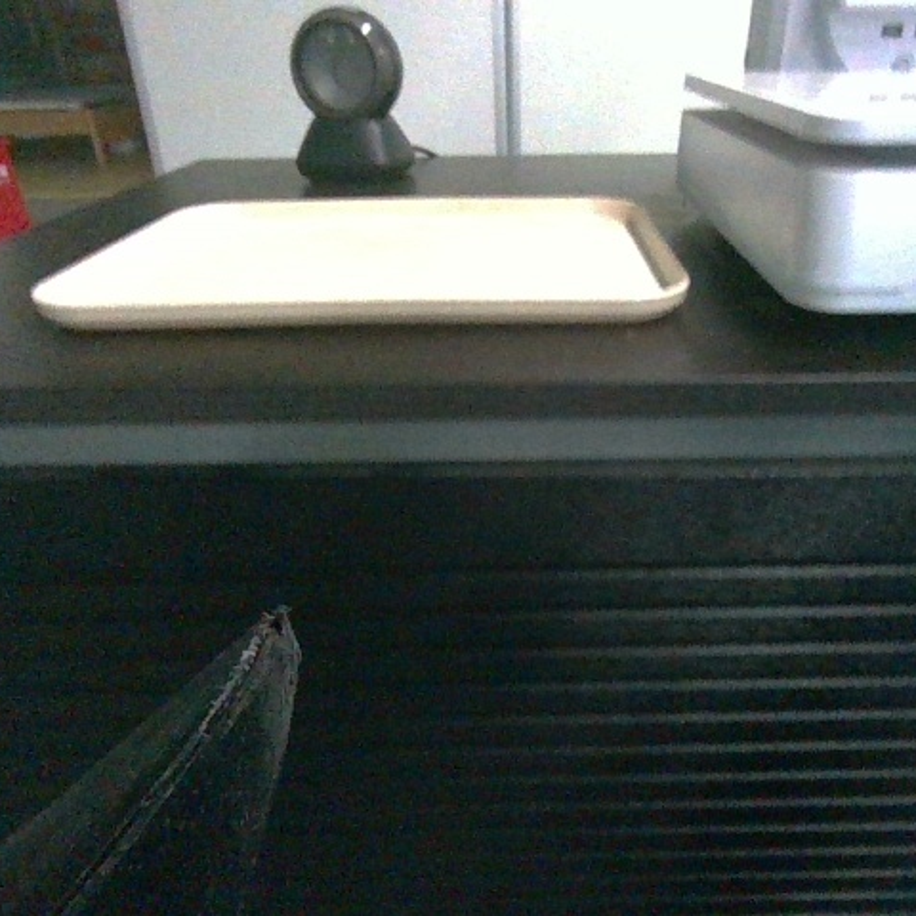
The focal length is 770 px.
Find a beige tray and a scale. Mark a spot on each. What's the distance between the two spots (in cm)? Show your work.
Beige tray: pixel (579, 243), depth ≈ 46.9 cm
Scale: pixel (874, 191), depth ≈ 28.1 cm
Gap across the image ≈ 10.6 cm
Depth gap = 46.9 − 28.1 = 18.8 cm
Straight-line distance = √(gap across the image² + depth gap²) = √(10.6² + 18.8²) = 21.6 cm
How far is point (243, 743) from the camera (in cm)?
8.4
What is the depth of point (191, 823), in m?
0.075
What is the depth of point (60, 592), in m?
0.330
